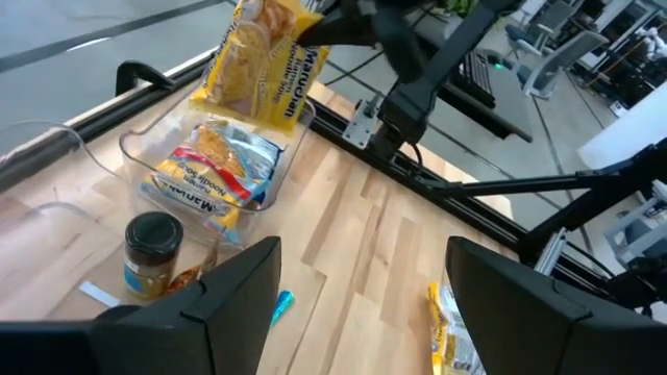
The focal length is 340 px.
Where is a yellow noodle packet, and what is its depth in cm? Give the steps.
Location: (263, 72)
Opposite edges: (222, 43), (310, 83)
Apparent size = √((310 − 222)² + (83 − 43)²) = 97 px
Real size ≈ 9.8 cm
Depth = focal length × real size / apparent size = 340 × 9.8 / 97 = 34.4 cm
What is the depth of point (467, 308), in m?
0.093
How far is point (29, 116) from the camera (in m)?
1.379
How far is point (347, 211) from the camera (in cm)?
56.1
